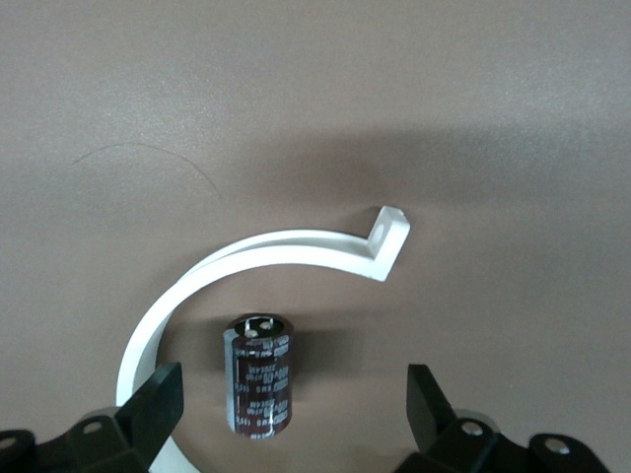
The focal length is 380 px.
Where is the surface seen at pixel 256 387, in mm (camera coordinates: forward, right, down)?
(158, -26, 61)

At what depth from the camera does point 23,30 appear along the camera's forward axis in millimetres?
152

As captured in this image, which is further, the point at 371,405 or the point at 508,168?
the point at 371,405

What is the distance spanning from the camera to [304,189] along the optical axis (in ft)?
0.55

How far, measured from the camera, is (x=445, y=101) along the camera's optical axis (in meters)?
0.16

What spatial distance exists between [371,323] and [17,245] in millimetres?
166

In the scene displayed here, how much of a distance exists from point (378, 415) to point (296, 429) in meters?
0.04

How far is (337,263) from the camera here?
0.495 ft

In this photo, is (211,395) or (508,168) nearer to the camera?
(508,168)

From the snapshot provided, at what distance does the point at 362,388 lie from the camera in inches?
7.50

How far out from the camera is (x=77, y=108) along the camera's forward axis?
0.16 metres

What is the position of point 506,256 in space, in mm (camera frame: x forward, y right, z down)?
(175, 87, 7)

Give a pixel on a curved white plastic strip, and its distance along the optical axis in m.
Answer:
(286, 252), 0.150 m

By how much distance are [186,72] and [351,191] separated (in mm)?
84

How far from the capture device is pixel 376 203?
0.17 metres

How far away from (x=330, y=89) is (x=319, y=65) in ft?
0.03

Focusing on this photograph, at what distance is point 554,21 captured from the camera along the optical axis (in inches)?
6.02
